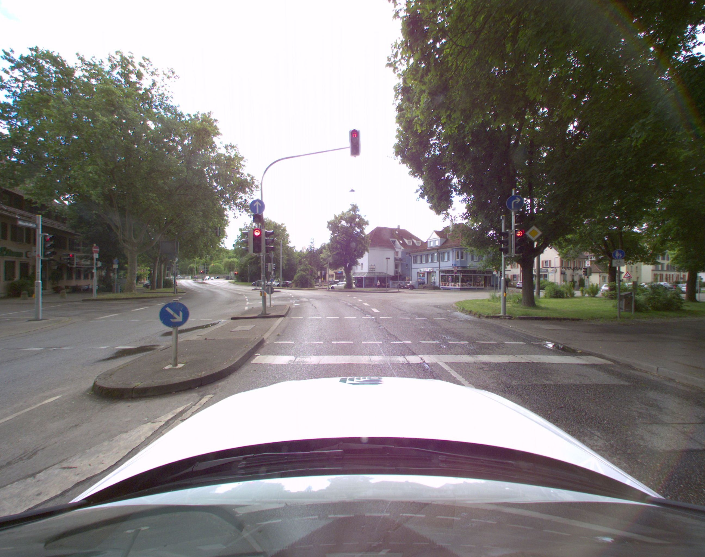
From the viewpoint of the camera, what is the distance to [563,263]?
4956 cm

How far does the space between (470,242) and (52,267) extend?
125 feet

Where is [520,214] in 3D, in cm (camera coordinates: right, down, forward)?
(861, -325, 1394)

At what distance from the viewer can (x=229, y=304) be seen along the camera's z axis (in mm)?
16674

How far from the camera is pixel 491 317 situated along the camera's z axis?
10.3 metres

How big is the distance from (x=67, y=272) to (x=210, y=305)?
25.8 meters

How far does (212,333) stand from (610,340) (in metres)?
10.5

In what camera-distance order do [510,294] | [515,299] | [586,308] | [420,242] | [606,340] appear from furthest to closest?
[420,242] → [510,294] → [515,299] → [586,308] → [606,340]

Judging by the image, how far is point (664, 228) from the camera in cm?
1548

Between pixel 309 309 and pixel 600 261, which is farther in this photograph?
pixel 600 261

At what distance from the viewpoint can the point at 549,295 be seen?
25.5m

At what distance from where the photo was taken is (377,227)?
208 feet

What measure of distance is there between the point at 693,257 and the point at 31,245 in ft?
168

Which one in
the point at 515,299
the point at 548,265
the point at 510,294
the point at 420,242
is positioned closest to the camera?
the point at 515,299

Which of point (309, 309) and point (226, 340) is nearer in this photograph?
point (226, 340)

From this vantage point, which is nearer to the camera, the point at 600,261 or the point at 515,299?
the point at 515,299

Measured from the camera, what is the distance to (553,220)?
12455mm

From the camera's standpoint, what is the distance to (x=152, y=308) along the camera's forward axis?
48.4 feet

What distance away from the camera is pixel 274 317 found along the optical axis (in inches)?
408

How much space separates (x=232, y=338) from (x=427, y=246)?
48886 millimetres

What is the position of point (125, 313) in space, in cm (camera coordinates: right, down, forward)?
(-1126, 174, 1282)

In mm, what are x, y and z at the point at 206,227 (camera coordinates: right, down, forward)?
(-18966, -6138, 33209)

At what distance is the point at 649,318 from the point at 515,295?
750cm
